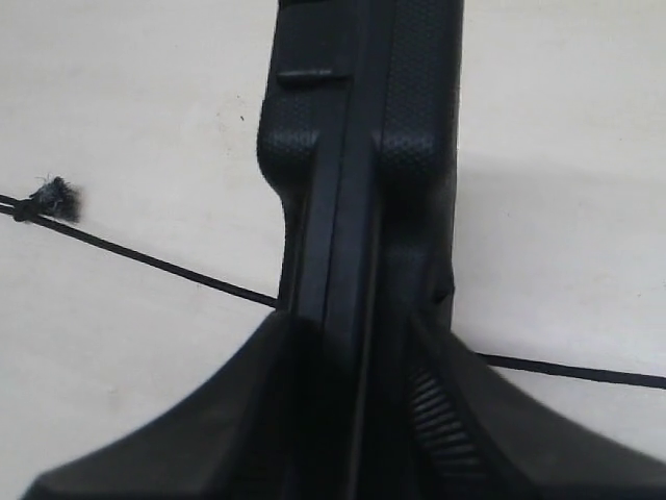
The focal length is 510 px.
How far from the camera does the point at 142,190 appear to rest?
1.242ft

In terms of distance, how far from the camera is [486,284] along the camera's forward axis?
0.987 ft

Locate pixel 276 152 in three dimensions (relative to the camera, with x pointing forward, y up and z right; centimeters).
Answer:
(11.3, 1.6, -1.2)

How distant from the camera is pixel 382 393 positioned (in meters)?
0.108

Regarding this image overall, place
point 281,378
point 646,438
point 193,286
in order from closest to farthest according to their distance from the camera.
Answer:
point 281,378 < point 646,438 < point 193,286

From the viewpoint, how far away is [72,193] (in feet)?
1.295

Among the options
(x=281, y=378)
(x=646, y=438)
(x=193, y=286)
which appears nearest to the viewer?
(x=281, y=378)

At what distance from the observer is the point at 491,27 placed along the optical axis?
1.086 feet

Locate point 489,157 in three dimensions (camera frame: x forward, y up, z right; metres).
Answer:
(0.315, 0.041, 0.096)

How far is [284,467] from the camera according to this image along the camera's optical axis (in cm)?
10.4

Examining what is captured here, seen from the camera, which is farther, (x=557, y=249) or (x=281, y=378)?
(x=557, y=249)

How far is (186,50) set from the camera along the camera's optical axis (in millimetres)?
394

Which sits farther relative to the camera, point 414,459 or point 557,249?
point 557,249

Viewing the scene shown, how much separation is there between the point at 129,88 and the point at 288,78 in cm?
33.1

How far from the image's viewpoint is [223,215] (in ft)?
1.171

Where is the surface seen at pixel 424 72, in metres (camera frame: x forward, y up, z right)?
(0.108, 0.032, 0.019)

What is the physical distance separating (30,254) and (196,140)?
156 mm

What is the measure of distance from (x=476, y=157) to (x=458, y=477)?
0.262m

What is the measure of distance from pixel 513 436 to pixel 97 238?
1.213 feet

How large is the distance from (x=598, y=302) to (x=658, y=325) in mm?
30

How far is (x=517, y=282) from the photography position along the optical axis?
29.7cm

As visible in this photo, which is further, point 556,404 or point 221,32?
point 221,32

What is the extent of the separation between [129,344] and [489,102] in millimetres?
288
